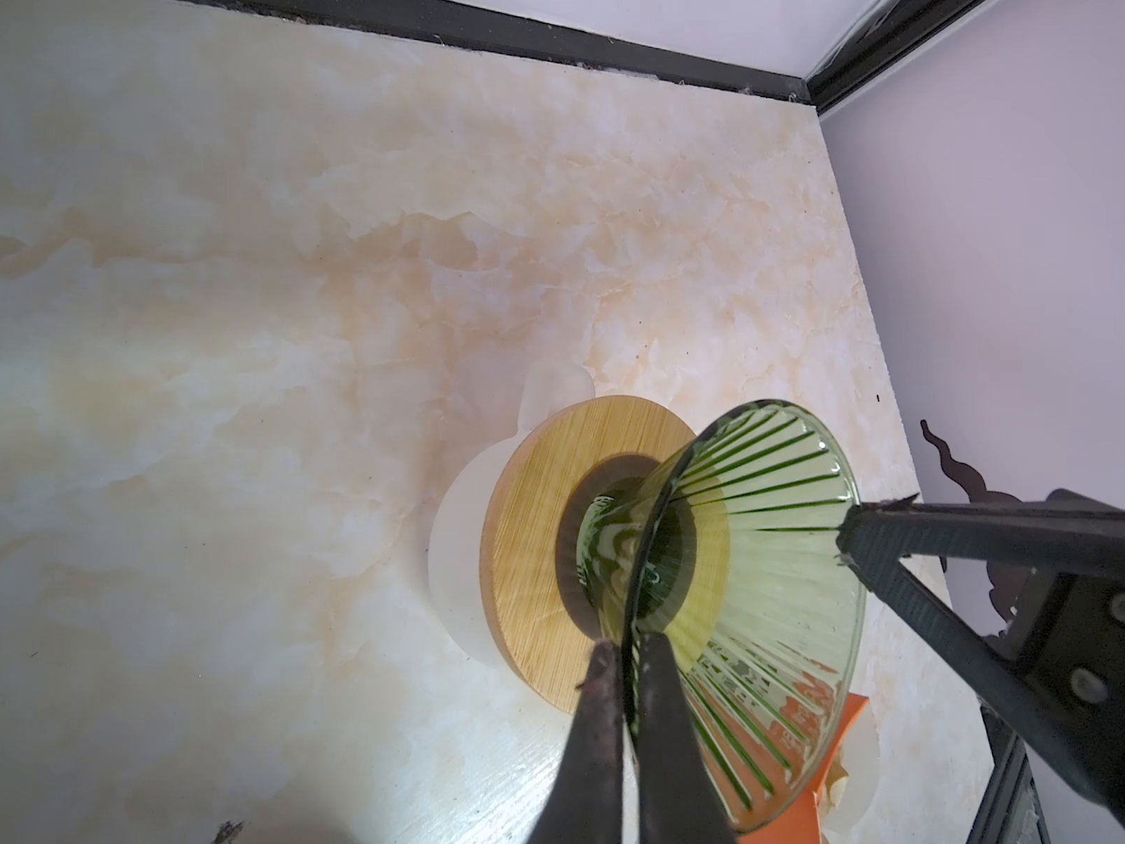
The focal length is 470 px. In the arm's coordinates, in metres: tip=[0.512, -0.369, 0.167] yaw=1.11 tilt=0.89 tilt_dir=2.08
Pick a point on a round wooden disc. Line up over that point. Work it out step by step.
Round wooden disc: at (526, 526)
Where the gripper would land: (515, 626)
Error right in the image ~ 0.001 m
Error up in the image ~ 0.026 m
Image right, in the arm's axes = (cos(yaw), sin(yaw)) = (cos(1.11), sin(1.11)) = (0.445, 0.896)
Image up, in the arm's axes = (-sin(yaw), cos(yaw)) = (-0.896, 0.445)
Move = error right * image right + error up * image up = 0.001 * (0.445, 0.896) + 0.026 * (-0.896, 0.445) = (-0.023, 0.012) m
Target = tip + move = (0.512, -0.369) + (-0.023, 0.012) = (0.489, -0.357) m
Length of the move = sqrt((-0.023)**2 + 0.012**2) = 0.026 m
Lined up before moving (within 0.02 m)? 0.026 >= 0.02, so no
